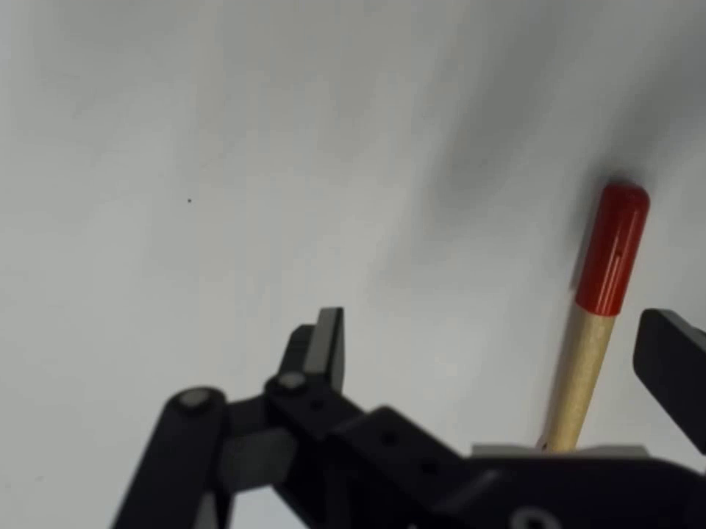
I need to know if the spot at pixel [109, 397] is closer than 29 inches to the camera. Yes
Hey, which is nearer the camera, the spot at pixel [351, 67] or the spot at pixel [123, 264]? The spot at pixel [351, 67]
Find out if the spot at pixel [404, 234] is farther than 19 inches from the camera No
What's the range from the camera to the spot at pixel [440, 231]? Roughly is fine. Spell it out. Nine inches
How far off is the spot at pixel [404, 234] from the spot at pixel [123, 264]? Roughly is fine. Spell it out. Five inches
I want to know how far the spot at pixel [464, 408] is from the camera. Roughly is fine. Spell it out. Ten inches
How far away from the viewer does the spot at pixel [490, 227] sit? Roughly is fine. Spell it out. Eight inches
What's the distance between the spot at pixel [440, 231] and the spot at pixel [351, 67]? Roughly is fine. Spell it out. Three inches
